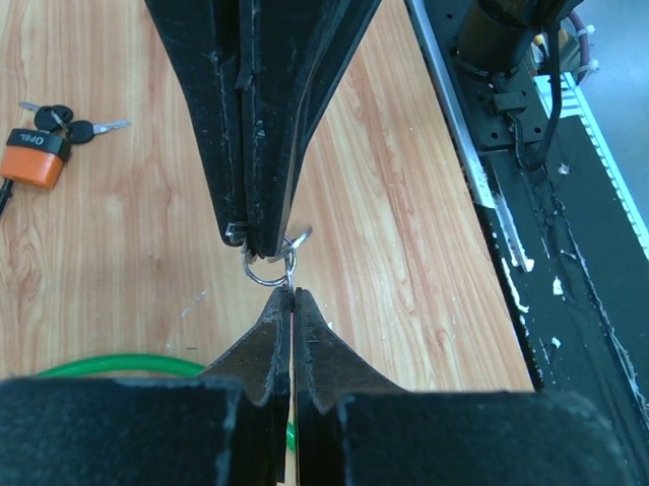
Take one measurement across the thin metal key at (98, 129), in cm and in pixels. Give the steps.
True size ~ 5.0 cm
Edges: (69, 133), (129, 125)
Size in the image = sqrt((129 - 69)**2 + (133 - 125)**2) = 61 px
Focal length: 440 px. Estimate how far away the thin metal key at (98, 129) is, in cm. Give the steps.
Distance = focal length * true size / size in the image = 440 * 5.0 / 61 = 36.1 cm
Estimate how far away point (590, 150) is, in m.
0.38
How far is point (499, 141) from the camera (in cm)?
38.2
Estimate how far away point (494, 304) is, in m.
0.34
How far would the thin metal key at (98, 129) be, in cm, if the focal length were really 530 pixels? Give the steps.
Distance = focal length * true size / size in the image = 530 * 5.0 / 61 = 43.4 cm
